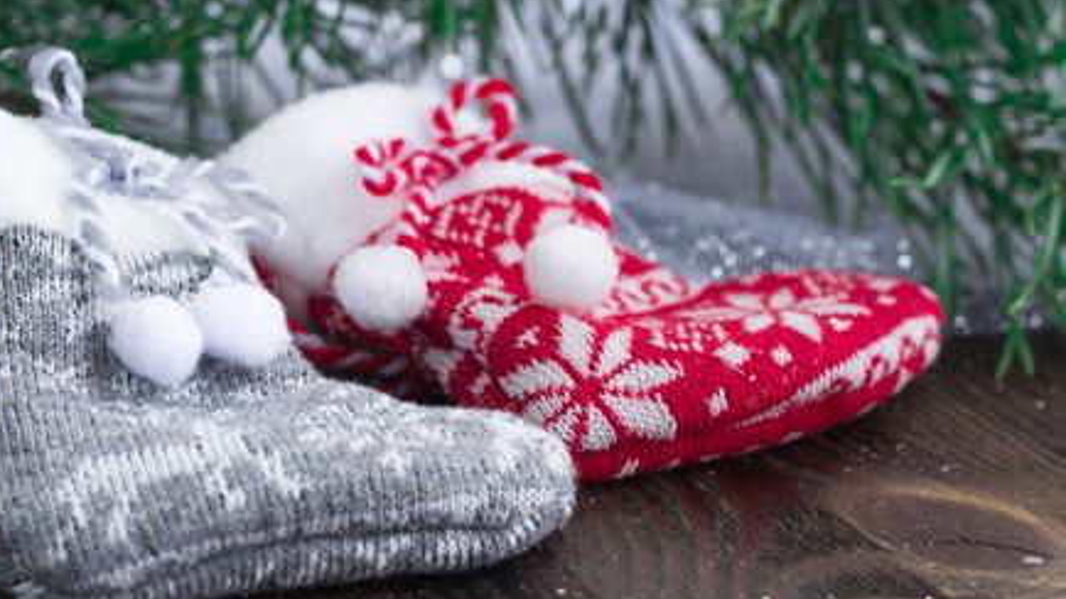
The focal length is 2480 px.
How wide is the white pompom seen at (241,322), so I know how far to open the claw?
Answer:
About 16mm.
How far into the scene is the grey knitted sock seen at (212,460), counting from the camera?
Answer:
About 353mm.
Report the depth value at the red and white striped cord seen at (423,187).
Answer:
About 431mm.
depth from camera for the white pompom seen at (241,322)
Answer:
About 380mm.
